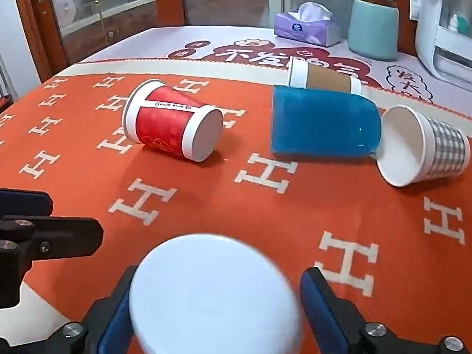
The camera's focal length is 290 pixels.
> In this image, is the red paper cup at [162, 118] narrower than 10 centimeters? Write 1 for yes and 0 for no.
1
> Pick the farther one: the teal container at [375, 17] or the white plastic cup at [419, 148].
teal container
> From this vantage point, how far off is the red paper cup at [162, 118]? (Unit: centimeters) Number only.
24.5
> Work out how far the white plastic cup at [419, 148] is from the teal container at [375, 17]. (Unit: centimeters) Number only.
41.8
